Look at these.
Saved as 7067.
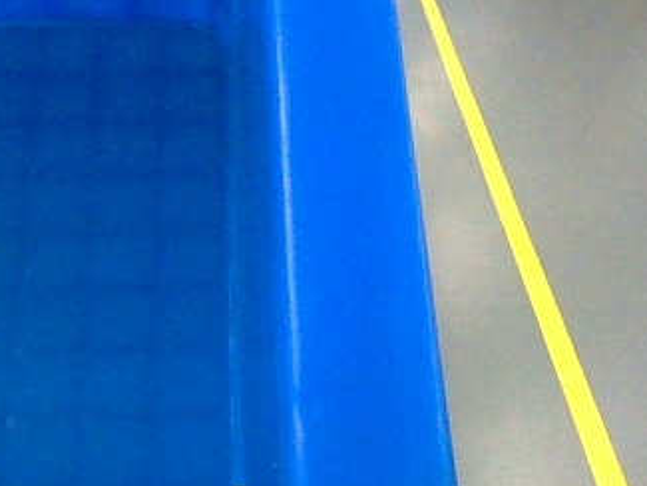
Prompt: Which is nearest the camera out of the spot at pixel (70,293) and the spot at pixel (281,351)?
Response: spot at pixel (281,351)

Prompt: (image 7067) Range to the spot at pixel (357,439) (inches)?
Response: 2.8

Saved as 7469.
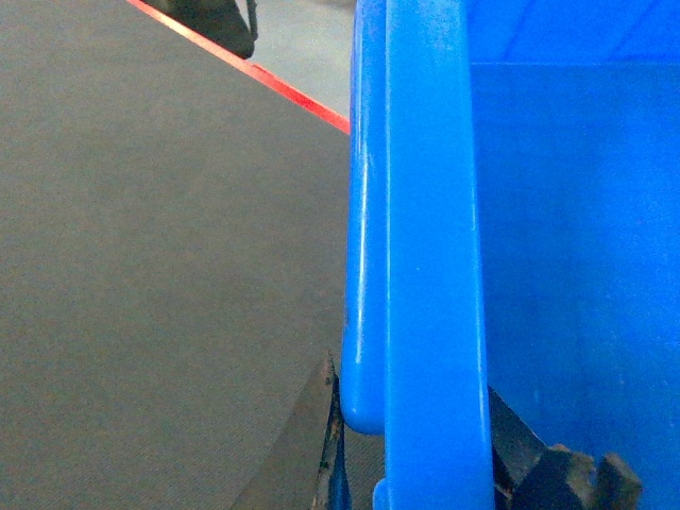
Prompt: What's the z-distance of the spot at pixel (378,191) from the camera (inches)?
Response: 2.8

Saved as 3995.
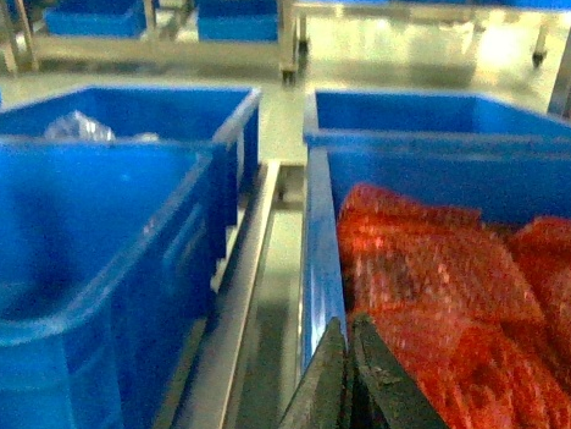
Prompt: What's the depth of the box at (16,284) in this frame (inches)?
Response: 22.3

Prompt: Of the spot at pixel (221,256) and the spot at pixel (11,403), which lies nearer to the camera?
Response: spot at pixel (11,403)

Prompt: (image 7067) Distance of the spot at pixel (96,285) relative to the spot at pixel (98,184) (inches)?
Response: 1.4

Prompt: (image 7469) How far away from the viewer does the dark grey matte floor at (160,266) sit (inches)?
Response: 16.6

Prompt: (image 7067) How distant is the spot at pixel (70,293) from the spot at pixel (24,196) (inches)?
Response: 1.5

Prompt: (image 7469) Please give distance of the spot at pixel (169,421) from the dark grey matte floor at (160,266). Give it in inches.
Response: 6.4

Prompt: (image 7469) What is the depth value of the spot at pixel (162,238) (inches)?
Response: 17.8

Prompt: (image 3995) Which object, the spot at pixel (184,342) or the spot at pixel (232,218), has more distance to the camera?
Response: spot at pixel (232,218)

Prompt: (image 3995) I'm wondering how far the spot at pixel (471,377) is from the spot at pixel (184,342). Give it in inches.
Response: 9.8

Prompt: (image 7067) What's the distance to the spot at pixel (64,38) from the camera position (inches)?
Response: 11.0

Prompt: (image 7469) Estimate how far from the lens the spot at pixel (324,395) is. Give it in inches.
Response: 3.2

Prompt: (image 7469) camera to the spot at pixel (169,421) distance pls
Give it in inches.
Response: 12.7

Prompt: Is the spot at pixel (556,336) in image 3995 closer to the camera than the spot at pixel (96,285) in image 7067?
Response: No.

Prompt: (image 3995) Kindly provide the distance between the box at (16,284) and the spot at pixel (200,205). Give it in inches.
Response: 10.8

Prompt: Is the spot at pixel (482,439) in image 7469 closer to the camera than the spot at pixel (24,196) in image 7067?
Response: Yes.

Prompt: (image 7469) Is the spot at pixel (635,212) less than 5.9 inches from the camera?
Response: No.

